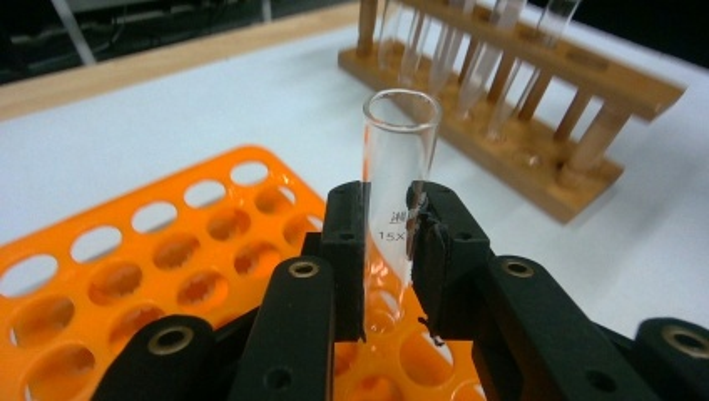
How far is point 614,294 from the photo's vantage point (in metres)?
0.195

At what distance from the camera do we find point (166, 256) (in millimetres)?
142

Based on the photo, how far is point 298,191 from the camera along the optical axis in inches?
6.55

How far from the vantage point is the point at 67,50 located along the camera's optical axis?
1572mm

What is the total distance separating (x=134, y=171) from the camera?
0.235m

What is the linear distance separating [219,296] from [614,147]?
0.308 m

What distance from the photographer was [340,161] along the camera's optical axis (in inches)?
10.02

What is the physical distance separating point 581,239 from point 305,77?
0.252 metres

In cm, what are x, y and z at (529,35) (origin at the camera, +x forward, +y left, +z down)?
(21.2, -10.3, -9.8)

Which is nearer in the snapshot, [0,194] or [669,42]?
[0,194]

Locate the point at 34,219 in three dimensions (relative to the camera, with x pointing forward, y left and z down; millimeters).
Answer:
(205, 182, 10)

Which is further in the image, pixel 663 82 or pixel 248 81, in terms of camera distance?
pixel 248 81

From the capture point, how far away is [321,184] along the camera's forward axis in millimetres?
239

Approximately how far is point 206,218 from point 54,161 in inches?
6.45

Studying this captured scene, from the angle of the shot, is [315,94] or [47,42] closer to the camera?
[315,94]

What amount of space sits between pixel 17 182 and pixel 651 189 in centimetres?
41.9

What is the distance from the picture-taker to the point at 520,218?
0.752 ft

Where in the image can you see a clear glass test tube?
[400,157]
